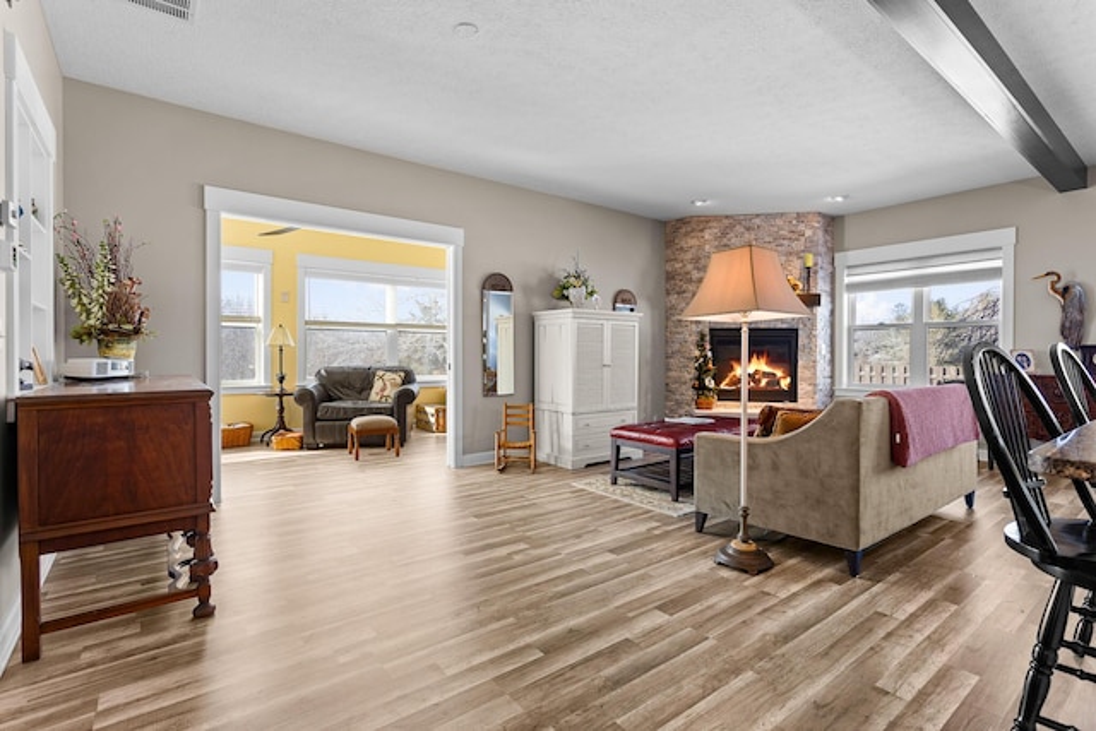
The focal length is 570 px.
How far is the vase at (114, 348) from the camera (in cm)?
302.3
